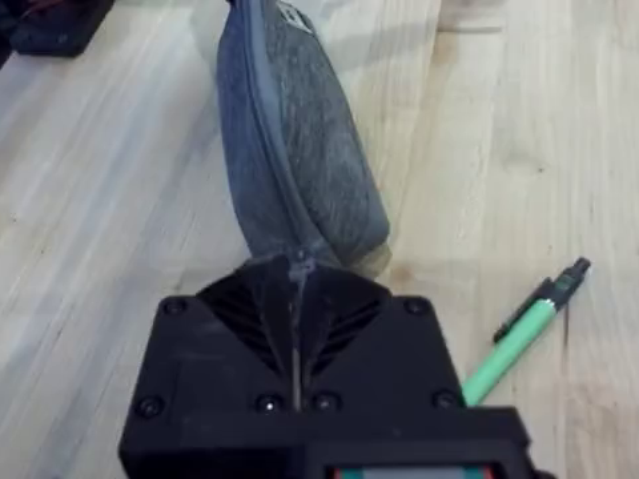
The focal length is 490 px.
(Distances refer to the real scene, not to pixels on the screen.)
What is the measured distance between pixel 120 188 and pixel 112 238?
4.0cm

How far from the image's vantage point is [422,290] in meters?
0.269

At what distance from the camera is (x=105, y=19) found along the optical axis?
1.377 ft

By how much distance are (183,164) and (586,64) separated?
27.8cm

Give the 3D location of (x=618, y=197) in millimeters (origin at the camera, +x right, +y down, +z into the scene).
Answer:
(167, -24, 283)

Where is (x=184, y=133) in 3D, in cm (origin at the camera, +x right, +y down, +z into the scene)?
(-9.8, -7.6, 34.5)

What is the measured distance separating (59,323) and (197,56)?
22.8 centimetres

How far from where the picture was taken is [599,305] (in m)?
0.255

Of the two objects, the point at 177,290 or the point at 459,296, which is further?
the point at 177,290

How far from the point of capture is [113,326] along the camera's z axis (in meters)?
0.279

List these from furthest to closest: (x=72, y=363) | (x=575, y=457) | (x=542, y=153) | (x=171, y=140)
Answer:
(x=171, y=140) > (x=542, y=153) > (x=72, y=363) > (x=575, y=457)

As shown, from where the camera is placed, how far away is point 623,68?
326 mm

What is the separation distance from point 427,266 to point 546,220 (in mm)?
72

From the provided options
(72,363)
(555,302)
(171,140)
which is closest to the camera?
(555,302)

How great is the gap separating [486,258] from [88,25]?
0.376 metres

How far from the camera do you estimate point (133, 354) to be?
0.270 metres

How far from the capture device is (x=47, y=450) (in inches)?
9.83

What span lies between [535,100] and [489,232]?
0.104 meters

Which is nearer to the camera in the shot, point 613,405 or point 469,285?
point 613,405

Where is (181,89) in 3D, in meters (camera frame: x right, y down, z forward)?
(-0.106, -0.115, 0.366)

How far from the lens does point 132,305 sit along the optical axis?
0.284 meters

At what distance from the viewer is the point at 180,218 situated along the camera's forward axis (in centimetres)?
31.0
